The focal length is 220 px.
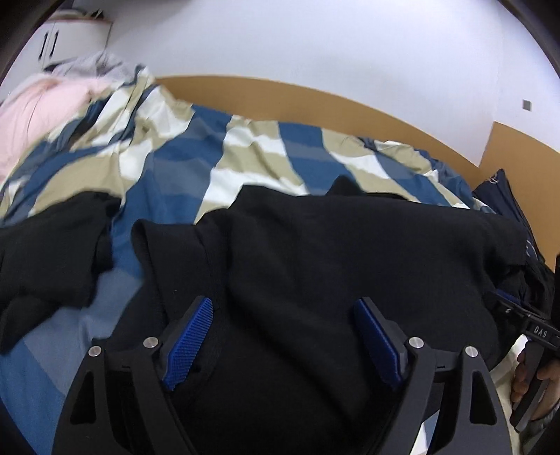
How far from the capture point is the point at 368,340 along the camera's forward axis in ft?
0.297

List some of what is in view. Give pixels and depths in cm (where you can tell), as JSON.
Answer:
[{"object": "navy garment", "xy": [497, 196]}, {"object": "wooden headboard", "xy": [315, 102], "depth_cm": 73.3}, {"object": "black garment", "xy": [315, 252], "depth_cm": 12.9}]

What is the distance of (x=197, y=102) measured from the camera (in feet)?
2.374

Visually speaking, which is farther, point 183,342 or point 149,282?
point 149,282

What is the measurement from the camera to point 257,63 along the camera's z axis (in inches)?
25.60

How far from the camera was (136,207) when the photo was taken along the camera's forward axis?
0.733 ft

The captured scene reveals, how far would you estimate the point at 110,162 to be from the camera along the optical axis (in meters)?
0.256

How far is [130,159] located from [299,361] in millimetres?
379

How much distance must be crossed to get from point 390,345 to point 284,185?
1.101 feet

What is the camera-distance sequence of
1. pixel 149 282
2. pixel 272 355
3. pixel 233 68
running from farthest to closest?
pixel 233 68 → pixel 149 282 → pixel 272 355

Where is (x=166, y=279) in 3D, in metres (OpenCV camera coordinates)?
(-0.070, 0.024, 0.117)

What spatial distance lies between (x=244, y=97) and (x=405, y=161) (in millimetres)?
687

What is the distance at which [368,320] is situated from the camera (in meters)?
0.093

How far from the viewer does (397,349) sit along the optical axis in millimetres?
65

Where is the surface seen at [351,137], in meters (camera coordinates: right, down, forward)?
(0.272, -0.394, 0.727)

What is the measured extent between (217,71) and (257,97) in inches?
8.76

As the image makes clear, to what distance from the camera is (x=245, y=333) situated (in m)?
0.109

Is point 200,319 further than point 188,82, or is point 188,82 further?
point 188,82
